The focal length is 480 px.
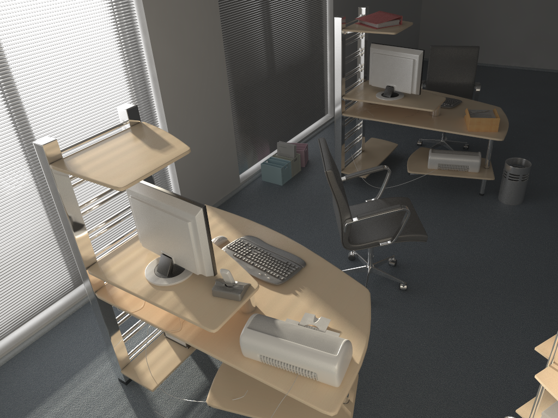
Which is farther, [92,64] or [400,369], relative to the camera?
[92,64]

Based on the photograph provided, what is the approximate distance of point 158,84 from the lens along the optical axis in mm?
3647

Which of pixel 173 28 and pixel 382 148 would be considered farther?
pixel 382 148

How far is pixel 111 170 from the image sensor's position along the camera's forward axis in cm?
201

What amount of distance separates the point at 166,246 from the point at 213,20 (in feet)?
7.89

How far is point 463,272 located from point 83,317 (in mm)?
2753

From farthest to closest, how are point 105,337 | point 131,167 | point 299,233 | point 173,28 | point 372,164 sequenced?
point 372,164 → point 299,233 → point 173,28 → point 105,337 → point 131,167

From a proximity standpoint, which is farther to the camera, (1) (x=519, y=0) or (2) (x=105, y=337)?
(1) (x=519, y=0)

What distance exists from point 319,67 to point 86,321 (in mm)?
3893

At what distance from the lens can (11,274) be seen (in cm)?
309

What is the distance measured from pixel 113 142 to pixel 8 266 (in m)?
1.40

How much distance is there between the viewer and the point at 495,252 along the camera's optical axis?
3.73m

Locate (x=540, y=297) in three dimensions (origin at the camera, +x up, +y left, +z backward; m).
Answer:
(-0.60, -1.77, -3.28)

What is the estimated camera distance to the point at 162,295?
2.21 meters

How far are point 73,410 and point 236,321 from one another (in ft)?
4.14

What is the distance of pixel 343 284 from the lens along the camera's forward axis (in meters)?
2.43

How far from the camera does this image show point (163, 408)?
8.96 ft

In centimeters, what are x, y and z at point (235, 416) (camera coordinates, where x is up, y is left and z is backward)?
(-114, 24, -266)

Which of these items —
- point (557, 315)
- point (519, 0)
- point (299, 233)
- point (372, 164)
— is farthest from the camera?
point (519, 0)

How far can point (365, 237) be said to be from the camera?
3.15 meters

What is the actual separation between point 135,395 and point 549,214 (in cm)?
356

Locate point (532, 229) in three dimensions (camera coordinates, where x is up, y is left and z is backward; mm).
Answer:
(-171, -2072, -3947)

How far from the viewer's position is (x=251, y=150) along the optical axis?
4998mm
